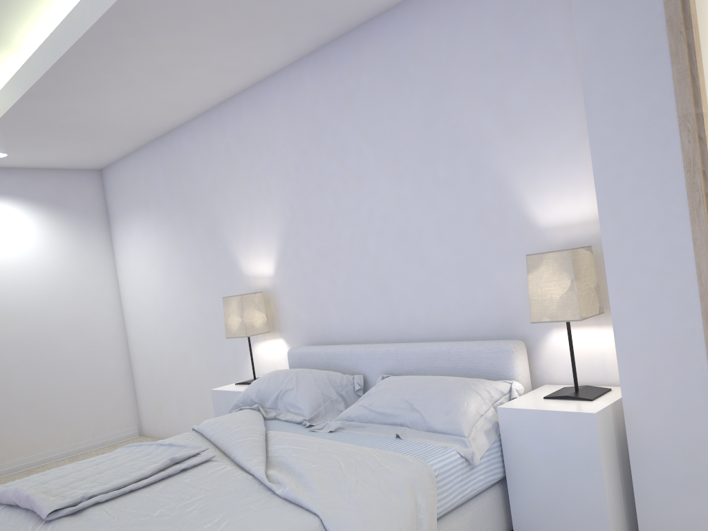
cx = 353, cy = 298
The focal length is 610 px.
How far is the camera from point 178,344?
5.04 metres

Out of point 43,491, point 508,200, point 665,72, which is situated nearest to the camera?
point 665,72

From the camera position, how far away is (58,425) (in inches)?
207

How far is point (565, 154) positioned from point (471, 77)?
1.96 feet

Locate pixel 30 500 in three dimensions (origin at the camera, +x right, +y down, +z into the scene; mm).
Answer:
(-1145, 714, 2165)

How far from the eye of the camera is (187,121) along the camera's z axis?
4517mm

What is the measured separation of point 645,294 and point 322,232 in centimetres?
198

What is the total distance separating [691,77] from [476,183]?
1.06 meters

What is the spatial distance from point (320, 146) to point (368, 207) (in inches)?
20.4

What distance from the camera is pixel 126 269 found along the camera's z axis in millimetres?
5543

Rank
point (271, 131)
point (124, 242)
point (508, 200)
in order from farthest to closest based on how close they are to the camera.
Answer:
point (124, 242)
point (271, 131)
point (508, 200)

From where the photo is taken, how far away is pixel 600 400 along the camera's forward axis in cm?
230

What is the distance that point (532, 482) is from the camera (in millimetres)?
2359

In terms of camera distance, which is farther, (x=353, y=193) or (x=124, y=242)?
(x=124, y=242)

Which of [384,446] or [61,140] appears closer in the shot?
[384,446]

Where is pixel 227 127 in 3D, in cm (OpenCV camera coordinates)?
(-86, -117, 418)

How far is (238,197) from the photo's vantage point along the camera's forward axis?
419 cm

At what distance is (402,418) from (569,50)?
1663 millimetres

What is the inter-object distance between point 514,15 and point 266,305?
2.34 metres

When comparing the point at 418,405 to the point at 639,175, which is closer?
the point at 639,175

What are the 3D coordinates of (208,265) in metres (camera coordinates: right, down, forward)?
(-1.09, -0.25, 4.57)

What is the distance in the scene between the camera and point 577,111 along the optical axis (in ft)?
8.11

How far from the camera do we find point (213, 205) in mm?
4421
